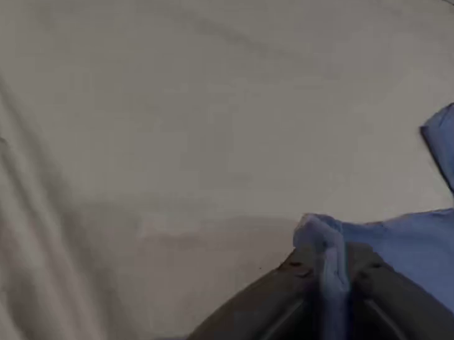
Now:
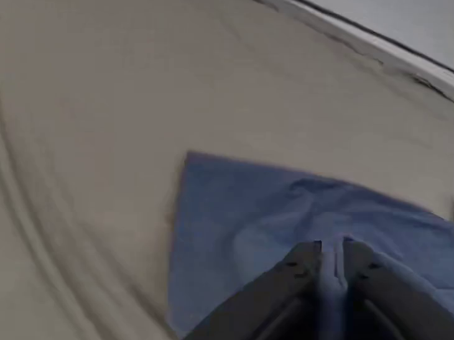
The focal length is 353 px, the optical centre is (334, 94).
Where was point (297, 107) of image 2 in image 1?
out of view
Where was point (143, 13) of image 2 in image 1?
out of view
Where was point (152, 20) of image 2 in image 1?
out of view
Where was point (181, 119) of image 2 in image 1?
out of view
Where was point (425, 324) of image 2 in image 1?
on the gripper
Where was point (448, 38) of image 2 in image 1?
out of view
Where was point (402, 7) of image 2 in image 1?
out of view
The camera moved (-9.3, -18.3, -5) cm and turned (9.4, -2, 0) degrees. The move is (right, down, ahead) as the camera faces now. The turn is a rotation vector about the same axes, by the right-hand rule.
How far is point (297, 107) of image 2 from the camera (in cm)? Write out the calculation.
In image 1: out of view, so can't triangulate
Estimated depth: about 65.1 cm
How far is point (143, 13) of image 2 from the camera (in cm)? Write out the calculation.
In image 1: out of view, so can't triangulate
Estimated depth: about 63.7 cm
